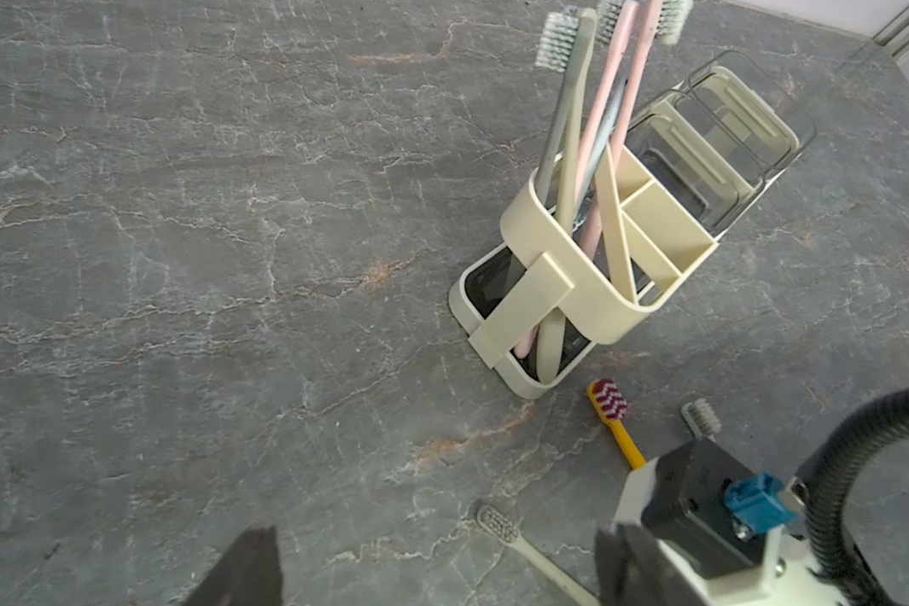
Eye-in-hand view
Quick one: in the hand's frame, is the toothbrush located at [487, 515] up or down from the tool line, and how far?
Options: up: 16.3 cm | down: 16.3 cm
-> down: 16.3 cm
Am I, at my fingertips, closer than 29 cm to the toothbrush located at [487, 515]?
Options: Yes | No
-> Yes
